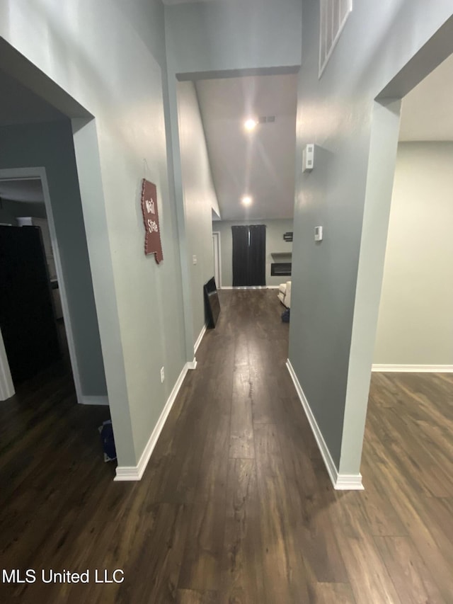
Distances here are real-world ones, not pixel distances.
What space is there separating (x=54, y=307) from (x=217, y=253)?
565 cm

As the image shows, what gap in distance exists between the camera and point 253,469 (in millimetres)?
1555

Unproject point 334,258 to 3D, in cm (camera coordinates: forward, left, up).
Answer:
(147, -65, 26)

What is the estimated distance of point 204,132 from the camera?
4.39 m

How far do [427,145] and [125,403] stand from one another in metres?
3.27

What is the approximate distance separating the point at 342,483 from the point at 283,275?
726 cm

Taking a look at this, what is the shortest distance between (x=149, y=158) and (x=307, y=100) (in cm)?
136

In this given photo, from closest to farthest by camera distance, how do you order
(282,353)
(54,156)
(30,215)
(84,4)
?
(84,4)
(54,156)
(282,353)
(30,215)

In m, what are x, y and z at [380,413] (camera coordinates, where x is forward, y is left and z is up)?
(2.04, -1.29, -0.93)

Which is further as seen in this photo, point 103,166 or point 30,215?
point 30,215

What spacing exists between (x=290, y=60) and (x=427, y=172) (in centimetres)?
162

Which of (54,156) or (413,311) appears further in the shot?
(413,311)

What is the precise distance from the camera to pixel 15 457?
1692 millimetres

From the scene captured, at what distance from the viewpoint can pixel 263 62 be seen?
7.22 feet

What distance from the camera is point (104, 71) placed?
1.21 metres

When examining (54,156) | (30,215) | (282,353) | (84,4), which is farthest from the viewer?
(30,215)

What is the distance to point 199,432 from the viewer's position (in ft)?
6.17

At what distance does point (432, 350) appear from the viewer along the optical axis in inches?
103

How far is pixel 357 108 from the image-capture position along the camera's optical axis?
3.73 feet

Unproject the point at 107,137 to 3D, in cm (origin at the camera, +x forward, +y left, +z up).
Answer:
(123, 60, 84)

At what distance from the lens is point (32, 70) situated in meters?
0.81

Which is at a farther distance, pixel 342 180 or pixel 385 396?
pixel 385 396

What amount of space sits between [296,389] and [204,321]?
2.15 meters
